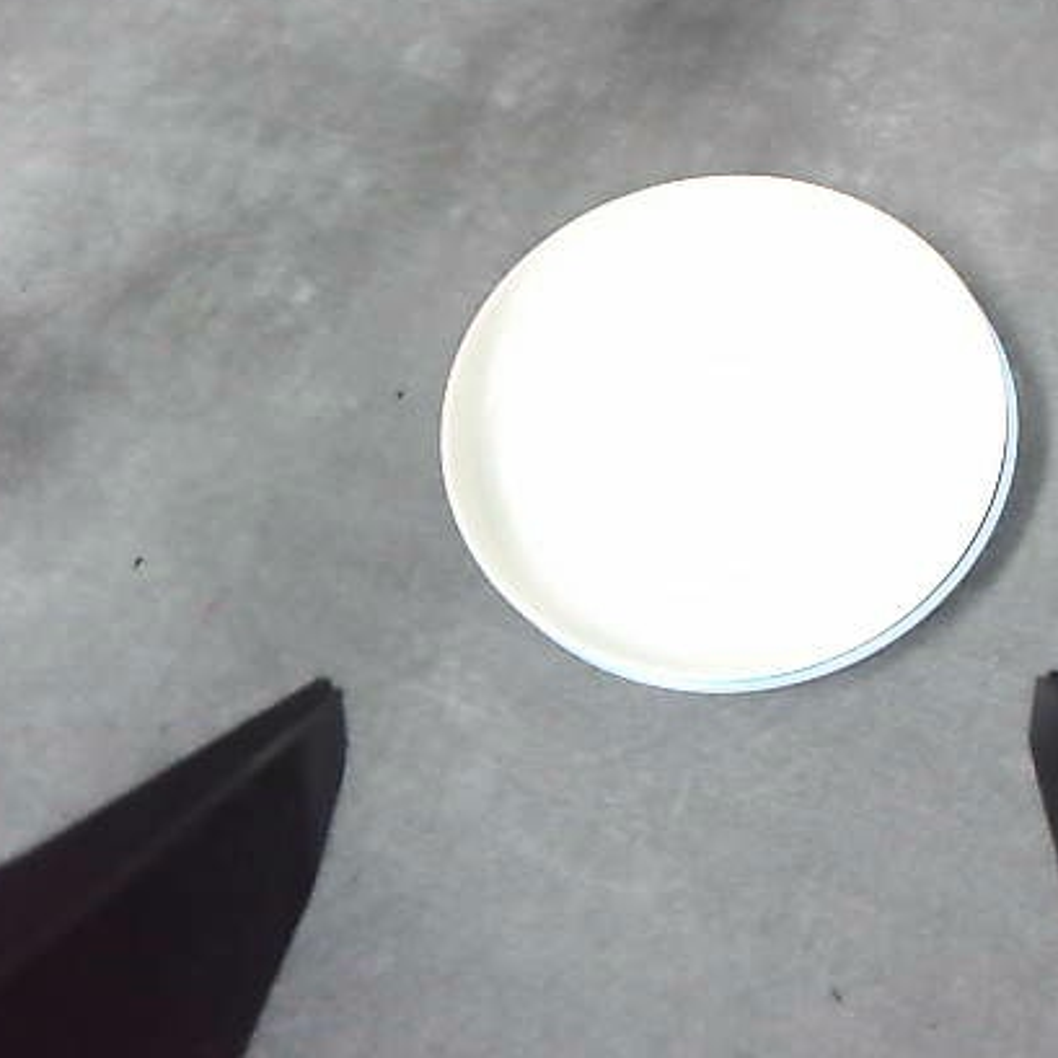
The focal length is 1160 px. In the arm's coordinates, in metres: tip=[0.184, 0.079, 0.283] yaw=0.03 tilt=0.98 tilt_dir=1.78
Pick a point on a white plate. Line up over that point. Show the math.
White plate: at (733, 404)
Where the gripper would land: (906, 1038)
Gap right in the image ~ -0.044 m
Gap up in the image ~ 0.216 m
Image right, in the arm's axes = (cos(yaw), sin(yaw)) = (cos(0.03), sin(0.03)) = (1.000, 0.030)
Image up, in the arm's axes = (-sin(yaw), cos(yaw)) = (-0.030, 1.000)
Move = gap right * image right + gap up * image up = -0.044 * (1.000, 0.030) + 0.216 * (-0.030, 1.000) = (-0.050, 0.215) m
Goal = tip + move = (0.184, 0.079) + (-0.050, 0.215) = (0.134, 0.294) m
Distance to move = sqrt((-0.050)**2 + 0.215**2) = 0.221 m
Lined up to begin with (within 0.02 m)? 0.221 >= 0.02, so no
